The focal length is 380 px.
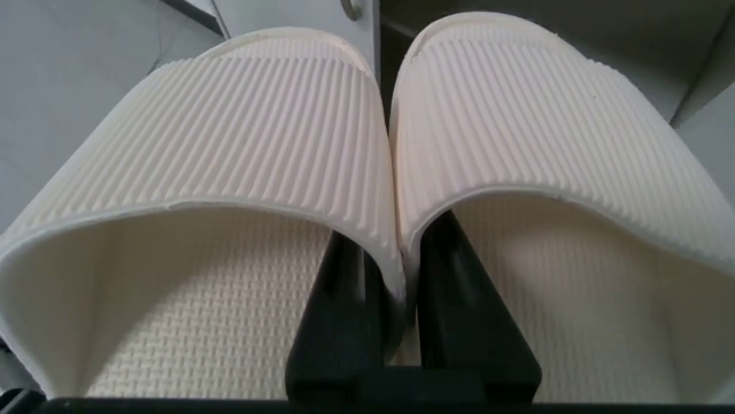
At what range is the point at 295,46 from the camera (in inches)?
6.46

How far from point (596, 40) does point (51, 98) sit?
1652mm

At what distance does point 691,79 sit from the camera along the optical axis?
41.5 cm

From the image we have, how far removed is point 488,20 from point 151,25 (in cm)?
160.5

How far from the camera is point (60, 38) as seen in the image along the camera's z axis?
55.84 inches

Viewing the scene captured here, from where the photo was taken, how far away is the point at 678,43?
43.8 cm

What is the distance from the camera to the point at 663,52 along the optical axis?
0.433 m

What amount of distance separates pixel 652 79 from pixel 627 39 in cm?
6.0

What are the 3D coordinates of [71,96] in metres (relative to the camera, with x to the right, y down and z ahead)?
(-1.034, -0.384, 1.315)

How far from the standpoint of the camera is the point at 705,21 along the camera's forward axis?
1.479ft

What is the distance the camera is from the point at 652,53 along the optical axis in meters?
0.432

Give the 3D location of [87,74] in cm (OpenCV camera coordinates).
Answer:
(-99.9, -47.1, 134.4)

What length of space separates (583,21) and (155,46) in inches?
55.69

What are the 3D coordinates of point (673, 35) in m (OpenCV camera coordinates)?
(0.368, -0.202, 0.443)

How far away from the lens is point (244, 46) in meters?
0.163

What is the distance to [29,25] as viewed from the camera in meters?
1.454
